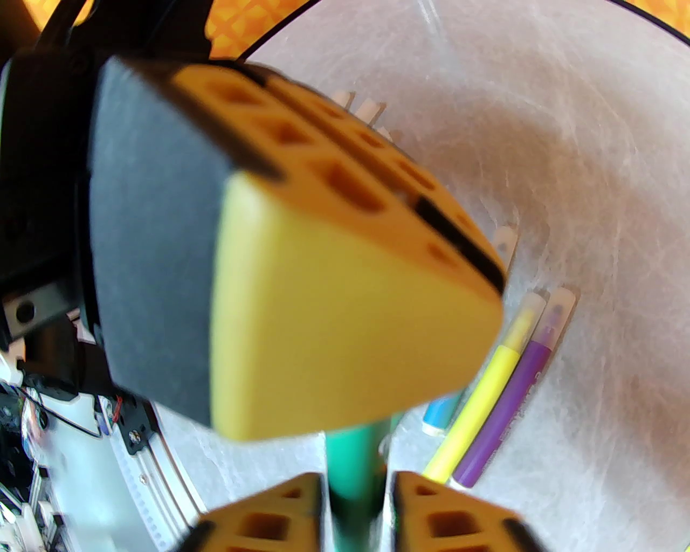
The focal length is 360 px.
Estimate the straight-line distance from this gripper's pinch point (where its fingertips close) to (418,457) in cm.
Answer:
13.4

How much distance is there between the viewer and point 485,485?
0.600 ft

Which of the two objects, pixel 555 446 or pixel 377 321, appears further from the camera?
pixel 555 446

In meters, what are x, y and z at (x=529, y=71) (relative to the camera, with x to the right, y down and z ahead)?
(0.162, -0.200, 0.241)

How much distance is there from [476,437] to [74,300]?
7.96 inches

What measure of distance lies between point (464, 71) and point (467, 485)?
0.330 metres

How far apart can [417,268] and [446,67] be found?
331 mm

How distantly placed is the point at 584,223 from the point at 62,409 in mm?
726

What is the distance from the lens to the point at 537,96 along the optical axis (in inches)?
9.18

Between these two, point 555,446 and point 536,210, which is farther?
point 536,210

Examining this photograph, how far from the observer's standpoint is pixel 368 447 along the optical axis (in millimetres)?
73

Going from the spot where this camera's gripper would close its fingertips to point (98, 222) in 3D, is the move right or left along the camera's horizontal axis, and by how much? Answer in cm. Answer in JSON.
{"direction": "left", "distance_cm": 3.7}

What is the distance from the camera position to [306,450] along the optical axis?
239 millimetres

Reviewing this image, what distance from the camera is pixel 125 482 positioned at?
1.048 feet

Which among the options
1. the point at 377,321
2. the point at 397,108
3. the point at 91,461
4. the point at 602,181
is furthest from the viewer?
the point at 91,461

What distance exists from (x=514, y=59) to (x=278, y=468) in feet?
1.331

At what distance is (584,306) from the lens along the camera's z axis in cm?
18.6

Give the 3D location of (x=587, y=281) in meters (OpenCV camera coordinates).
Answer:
(0.150, -0.009, 0.188)

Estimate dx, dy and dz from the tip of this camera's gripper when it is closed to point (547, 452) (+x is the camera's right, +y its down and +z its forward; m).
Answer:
(0.115, 0.043, 0.083)

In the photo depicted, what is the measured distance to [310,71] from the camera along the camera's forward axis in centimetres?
35.9

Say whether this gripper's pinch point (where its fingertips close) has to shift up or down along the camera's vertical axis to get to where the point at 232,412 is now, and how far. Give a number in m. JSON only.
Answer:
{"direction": "up", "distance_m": 0.034}

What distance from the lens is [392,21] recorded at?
0.334 meters

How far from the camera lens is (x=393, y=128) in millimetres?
283

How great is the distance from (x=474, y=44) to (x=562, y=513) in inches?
15.72

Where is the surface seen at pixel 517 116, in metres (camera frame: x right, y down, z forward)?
(0.135, -0.143, 0.237)

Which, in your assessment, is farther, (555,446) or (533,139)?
(533,139)

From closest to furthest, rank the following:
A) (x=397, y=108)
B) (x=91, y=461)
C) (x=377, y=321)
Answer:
(x=377, y=321) → (x=397, y=108) → (x=91, y=461)
